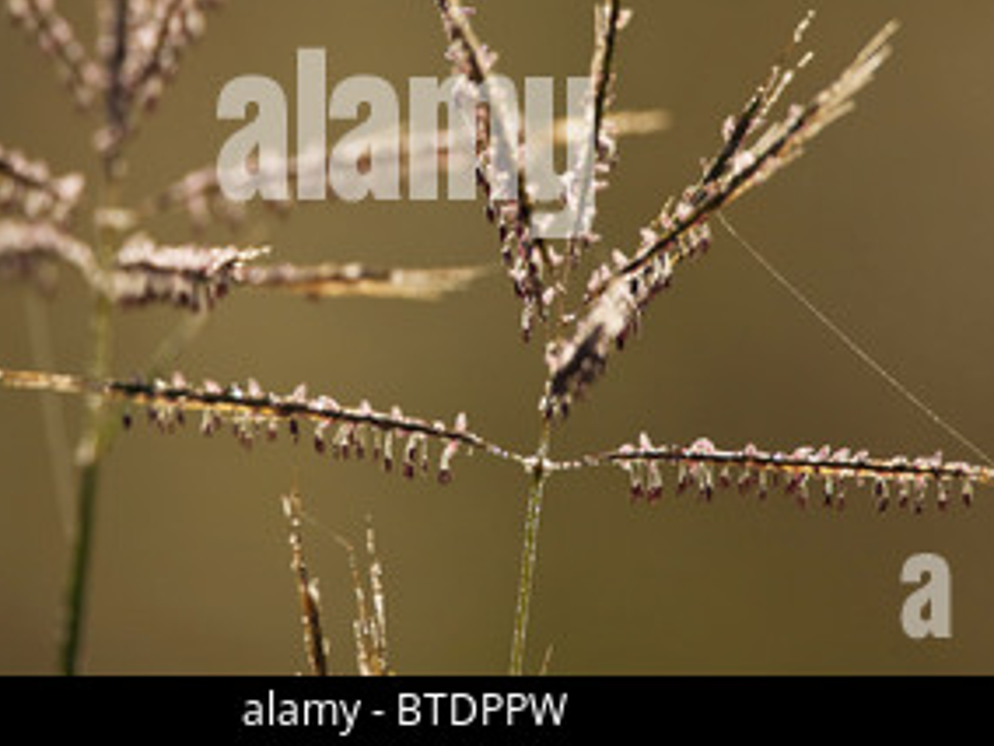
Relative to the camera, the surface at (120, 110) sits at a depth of 15.8 cm.
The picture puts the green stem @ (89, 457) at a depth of 15.9 cm.
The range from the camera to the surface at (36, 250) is 15.6 cm.
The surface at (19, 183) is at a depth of 15.6 cm.
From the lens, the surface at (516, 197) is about 15.3 cm away.
